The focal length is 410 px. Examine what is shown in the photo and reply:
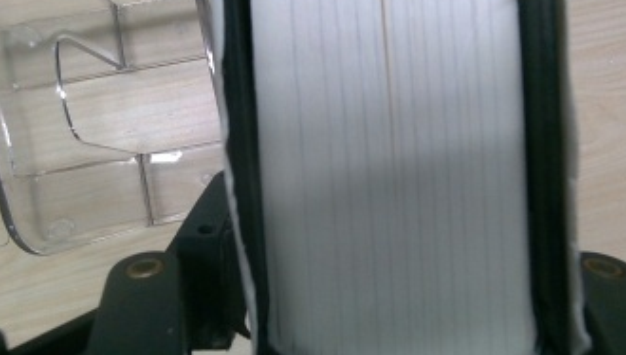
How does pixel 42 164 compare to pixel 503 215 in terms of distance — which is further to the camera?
pixel 42 164

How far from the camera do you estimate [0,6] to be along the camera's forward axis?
0.835ft

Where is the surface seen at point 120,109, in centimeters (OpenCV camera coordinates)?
(-12.2, -4.3, 25.9)

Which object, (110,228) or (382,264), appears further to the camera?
(110,228)

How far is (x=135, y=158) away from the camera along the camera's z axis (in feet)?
0.85

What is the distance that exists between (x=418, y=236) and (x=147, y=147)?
23.6 centimetres

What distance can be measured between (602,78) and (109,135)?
32.0 centimetres

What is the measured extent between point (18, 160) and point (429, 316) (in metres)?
0.29

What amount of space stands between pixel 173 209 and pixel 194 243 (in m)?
0.19

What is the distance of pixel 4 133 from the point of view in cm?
25.7

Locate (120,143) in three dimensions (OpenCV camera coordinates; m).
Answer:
(-0.122, -0.022, 0.260)

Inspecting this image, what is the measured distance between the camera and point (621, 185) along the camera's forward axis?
0.27 meters

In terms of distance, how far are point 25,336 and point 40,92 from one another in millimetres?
156

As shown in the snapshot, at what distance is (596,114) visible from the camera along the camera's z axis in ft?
0.88

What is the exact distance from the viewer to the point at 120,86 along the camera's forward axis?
0.26m

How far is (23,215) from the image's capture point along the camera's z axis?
0.849 ft

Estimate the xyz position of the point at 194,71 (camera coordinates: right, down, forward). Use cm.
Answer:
(-7.5, -6.8, 25.9)

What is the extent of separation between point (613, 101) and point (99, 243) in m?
0.34

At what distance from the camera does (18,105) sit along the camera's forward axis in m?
0.26

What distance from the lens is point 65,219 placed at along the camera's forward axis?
260 millimetres

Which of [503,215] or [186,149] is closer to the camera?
[503,215]
